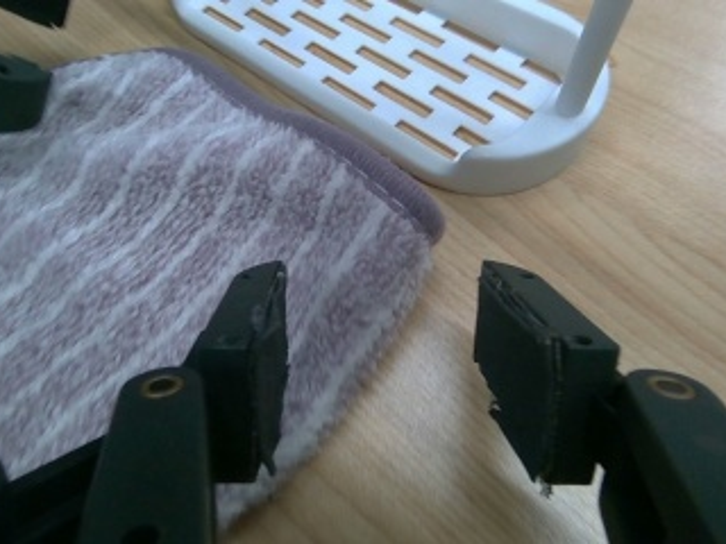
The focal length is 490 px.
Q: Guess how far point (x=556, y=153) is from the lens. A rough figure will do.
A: 5 in.
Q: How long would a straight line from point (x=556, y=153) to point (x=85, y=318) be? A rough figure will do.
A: 5 in.
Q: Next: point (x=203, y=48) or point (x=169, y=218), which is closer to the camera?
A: Point (x=169, y=218).
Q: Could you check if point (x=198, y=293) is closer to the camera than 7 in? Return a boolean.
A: True
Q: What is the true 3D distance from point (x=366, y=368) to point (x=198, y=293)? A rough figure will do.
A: 2 in.
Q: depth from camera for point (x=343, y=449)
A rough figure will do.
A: 5 in.
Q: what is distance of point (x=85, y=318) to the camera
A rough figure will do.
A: 5 in.
